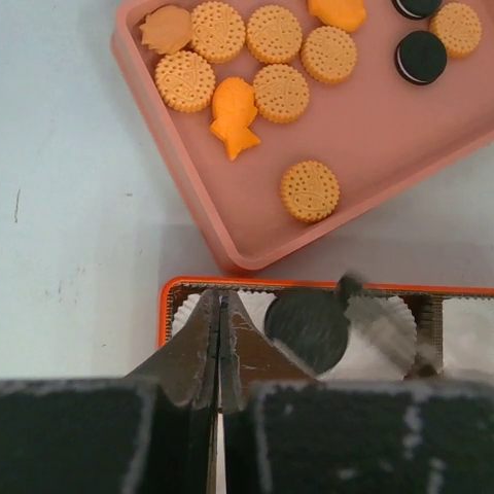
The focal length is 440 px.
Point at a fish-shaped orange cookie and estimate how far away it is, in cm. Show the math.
Location: (234, 108)
Endpoints: (229, 77), (237, 155)
Apparent size = √((237 - 229)² + (155 - 77)²) = 78 px
True size ≈ 6.1 cm
Distance = focal length × true size / apparent size = 440 × 6.1 / 78 = 34.4 cm
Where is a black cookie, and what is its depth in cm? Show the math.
Location: (421, 56)
Endpoints: (402, 39), (439, 76)
Apparent size = √((439 - 402)² + (76 - 39)²) = 52 px
True size ≈ 4.5 cm
Distance = focal length × true size / apparent size = 440 × 4.5 / 52 = 38.1 cm
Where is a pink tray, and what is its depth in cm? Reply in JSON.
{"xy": [388, 129], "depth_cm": 38.6}
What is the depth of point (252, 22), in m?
0.358
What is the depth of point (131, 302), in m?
0.342
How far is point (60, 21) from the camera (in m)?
0.353
